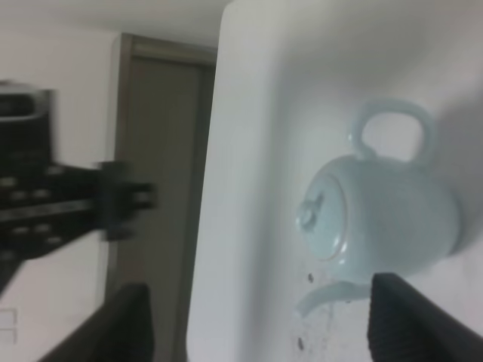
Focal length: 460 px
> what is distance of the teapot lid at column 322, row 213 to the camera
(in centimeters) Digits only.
23.4
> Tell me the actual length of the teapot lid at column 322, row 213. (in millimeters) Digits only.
43
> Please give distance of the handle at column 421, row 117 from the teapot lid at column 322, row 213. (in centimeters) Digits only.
10.3
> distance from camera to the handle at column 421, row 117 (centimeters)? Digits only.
28.5
